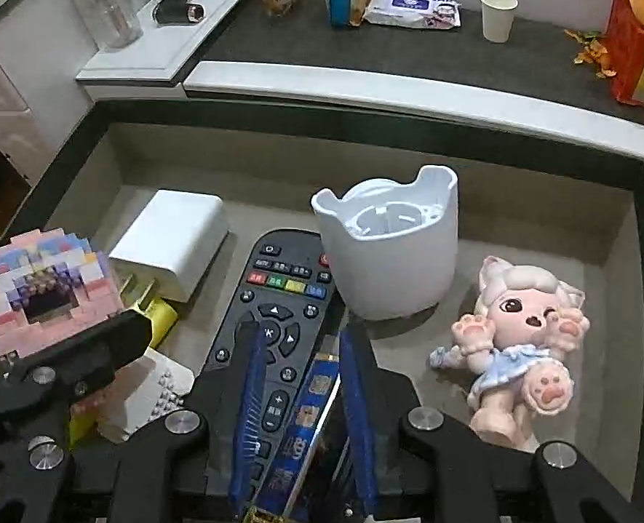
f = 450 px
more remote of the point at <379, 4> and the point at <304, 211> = The point at <379, 4>
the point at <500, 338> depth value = 144 mm
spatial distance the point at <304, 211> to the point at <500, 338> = 120 mm
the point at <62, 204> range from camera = 210 mm
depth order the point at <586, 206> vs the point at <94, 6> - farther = The point at <94, 6>
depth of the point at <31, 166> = 990 mm
